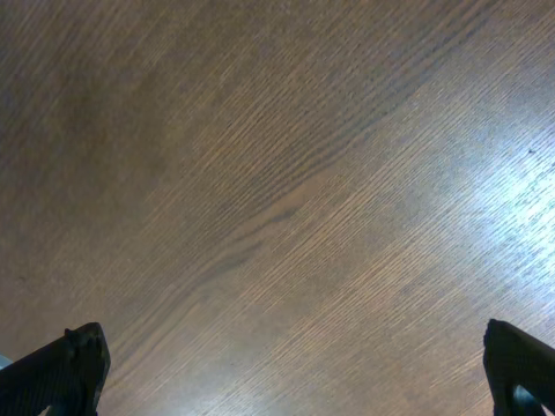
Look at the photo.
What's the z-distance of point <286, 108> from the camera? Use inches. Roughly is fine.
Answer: 10in.
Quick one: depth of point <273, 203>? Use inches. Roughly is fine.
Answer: 10in.
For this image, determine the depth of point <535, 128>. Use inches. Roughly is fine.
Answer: 9in.
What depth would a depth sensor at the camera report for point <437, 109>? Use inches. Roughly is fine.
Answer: 9in.
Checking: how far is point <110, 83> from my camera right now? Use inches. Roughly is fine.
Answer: 10in.
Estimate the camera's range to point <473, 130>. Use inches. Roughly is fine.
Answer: 9in.
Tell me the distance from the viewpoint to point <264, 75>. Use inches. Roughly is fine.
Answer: 9in.
